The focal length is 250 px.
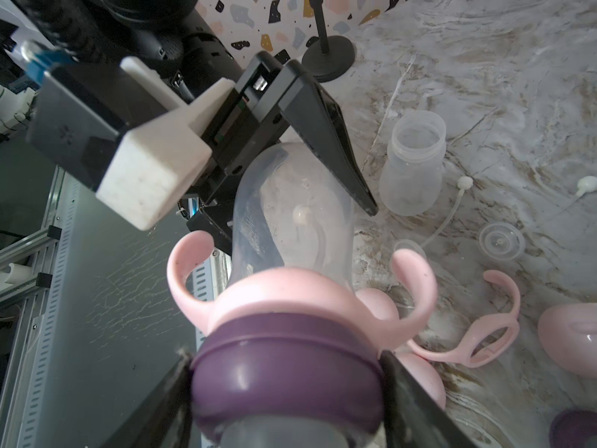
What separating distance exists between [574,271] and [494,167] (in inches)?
5.84

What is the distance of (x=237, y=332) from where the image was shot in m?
0.076

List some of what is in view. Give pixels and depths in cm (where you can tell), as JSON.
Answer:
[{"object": "open clear bottle", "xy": [411, 166]}, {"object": "weighted straw", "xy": [587, 184]}, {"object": "loose pink ring", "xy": [485, 333]}, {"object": "purple teat collar", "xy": [283, 372], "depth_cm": 6.8}, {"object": "clear disc", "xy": [501, 242]}, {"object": "pink two-handled ring", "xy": [283, 295]}]

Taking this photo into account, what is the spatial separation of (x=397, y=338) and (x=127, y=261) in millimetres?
559

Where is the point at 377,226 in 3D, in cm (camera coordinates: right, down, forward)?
(12.0, 0.3, 38.9)

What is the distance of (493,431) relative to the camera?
27.4cm

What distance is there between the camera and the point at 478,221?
352mm

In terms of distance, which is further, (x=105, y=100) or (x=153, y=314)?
(x=153, y=314)

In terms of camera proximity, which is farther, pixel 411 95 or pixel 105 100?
pixel 411 95

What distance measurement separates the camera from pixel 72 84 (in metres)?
0.070

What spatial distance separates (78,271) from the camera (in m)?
0.534

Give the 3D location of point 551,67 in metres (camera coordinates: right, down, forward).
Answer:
(0.389, -0.226, 0.403)

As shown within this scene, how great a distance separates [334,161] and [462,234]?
298 millimetres

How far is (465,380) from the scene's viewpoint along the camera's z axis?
295 mm

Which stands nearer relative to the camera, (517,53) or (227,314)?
(227,314)

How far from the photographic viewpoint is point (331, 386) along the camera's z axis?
7.0cm

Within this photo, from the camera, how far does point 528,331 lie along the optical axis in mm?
296

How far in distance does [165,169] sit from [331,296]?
66 mm
